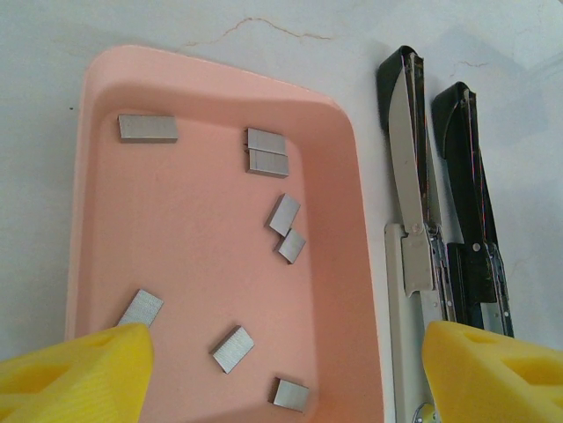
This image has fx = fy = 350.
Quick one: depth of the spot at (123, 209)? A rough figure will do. Depth: 16 centimetres.
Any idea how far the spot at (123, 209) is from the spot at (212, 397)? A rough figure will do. Straight line: 10 centimetres.
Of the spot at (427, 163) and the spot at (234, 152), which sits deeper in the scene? The spot at (427, 163).
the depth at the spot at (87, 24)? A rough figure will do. 17 centimetres from the camera.
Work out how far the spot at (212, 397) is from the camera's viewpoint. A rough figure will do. I'd say 16 centimetres.
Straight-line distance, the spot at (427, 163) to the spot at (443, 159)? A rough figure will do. ~7 centimetres
